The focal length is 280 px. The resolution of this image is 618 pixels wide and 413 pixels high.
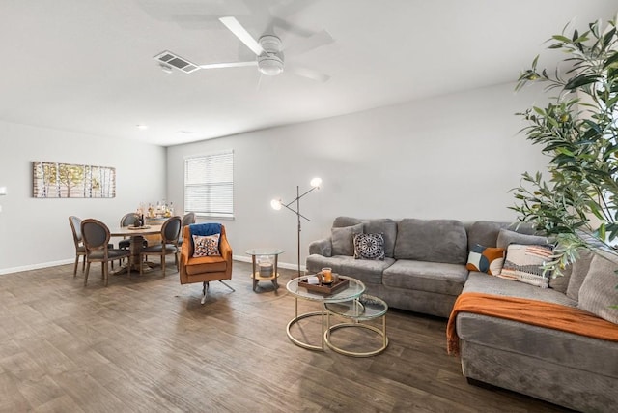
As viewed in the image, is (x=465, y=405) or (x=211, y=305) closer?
(x=465, y=405)

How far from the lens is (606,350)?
61.2 inches

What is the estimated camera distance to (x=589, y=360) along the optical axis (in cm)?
159

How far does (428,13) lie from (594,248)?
186cm

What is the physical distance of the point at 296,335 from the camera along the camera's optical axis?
2.61 metres

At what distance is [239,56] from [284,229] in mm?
3061

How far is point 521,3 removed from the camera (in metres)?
1.99

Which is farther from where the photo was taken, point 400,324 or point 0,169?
point 0,169

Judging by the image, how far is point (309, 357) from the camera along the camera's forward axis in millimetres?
2258

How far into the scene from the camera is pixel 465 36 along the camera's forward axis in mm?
2367

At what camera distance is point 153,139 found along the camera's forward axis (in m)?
6.18

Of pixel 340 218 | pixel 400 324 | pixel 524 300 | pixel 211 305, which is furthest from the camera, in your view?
pixel 340 218

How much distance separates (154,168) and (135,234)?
305cm

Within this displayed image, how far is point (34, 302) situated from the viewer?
3430mm

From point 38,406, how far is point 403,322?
9.55ft

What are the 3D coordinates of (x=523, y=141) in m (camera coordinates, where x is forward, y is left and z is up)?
(3.28, -2.53, 0.76)

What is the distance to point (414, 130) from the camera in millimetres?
3918

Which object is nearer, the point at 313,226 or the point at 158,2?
the point at 158,2

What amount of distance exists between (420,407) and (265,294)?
93.2 inches

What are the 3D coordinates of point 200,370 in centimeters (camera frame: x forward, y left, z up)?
(210, 82, -124)

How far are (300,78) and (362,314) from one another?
100 inches

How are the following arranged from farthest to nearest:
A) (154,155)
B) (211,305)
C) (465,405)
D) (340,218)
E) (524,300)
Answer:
(154,155), (340,218), (211,305), (524,300), (465,405)

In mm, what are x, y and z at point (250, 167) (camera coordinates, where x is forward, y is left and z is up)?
(5520, 1159, 767)
